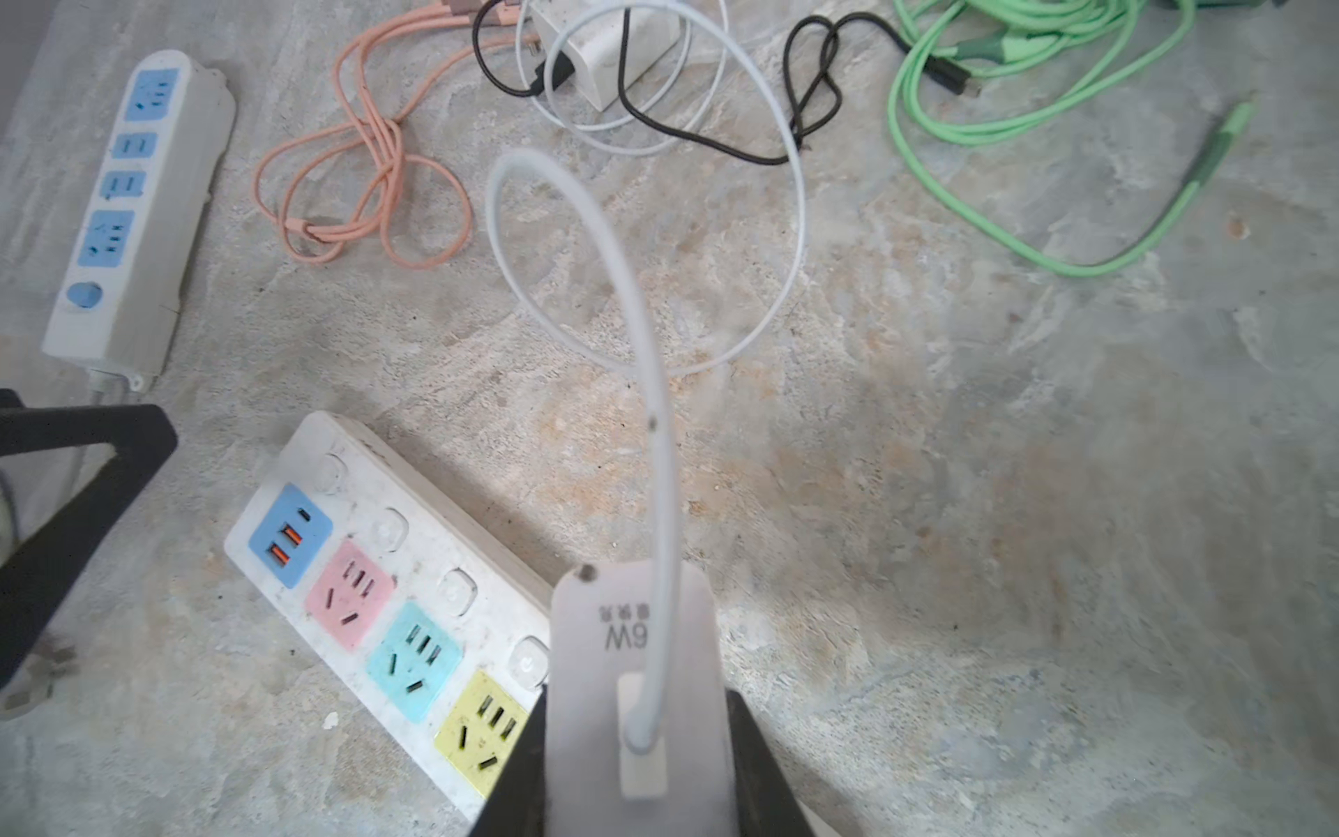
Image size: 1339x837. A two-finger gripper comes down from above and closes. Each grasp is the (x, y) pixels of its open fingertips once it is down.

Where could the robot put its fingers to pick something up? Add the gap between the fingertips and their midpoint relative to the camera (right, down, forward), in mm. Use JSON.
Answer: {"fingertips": [[494, 292], [536, 264]], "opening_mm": 26, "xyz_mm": [-68, -83, 245]}

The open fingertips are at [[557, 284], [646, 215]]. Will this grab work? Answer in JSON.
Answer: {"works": true}

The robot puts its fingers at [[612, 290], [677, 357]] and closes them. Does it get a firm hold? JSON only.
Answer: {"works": false, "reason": "finger_hits_object"}

